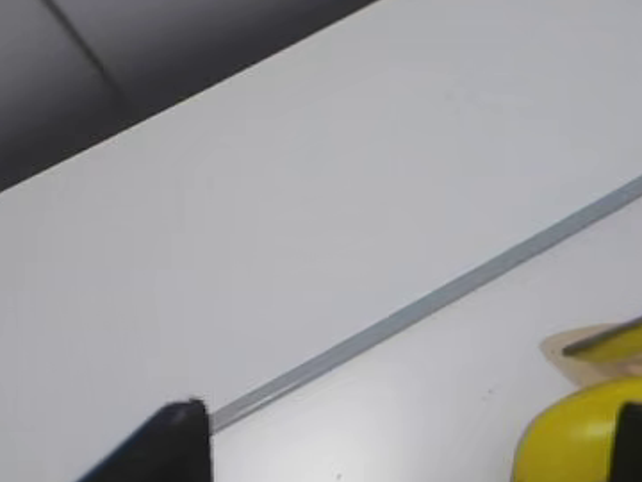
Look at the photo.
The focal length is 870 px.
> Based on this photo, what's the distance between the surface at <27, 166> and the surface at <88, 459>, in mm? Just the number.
156
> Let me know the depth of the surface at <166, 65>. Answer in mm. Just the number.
421
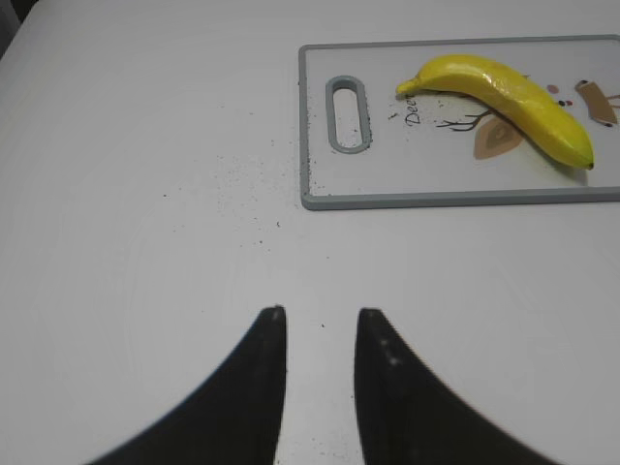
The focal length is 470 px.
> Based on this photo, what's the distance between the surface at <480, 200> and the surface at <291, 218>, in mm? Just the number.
161
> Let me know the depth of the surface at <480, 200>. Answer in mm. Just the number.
401
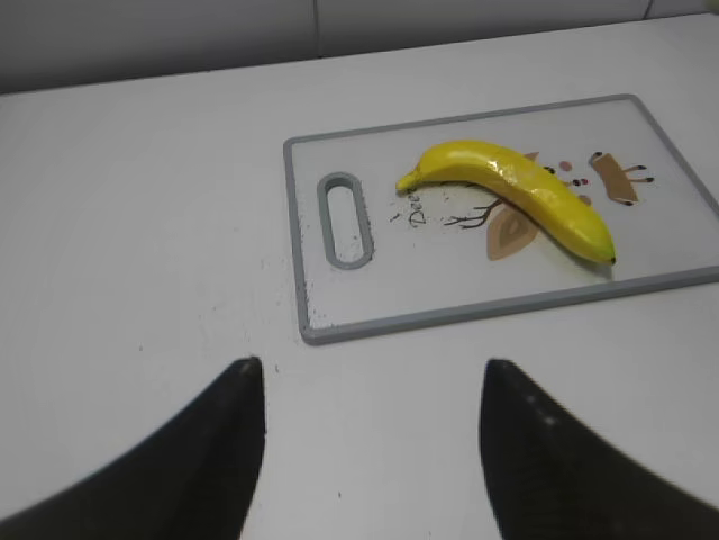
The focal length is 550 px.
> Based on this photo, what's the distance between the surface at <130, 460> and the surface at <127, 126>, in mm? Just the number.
572
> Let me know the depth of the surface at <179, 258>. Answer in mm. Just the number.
471
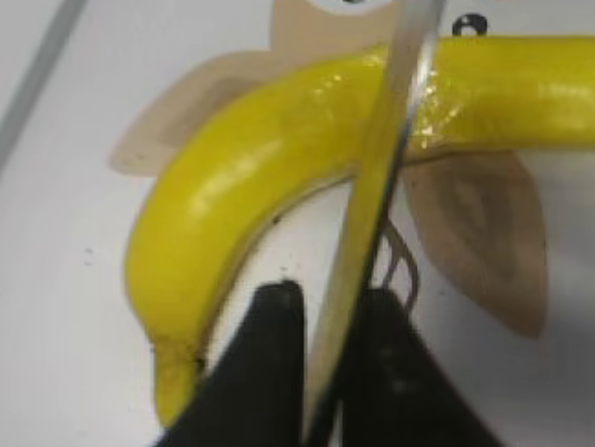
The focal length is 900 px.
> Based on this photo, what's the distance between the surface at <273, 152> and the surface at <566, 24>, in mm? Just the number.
97
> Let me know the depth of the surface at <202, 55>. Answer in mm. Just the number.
274
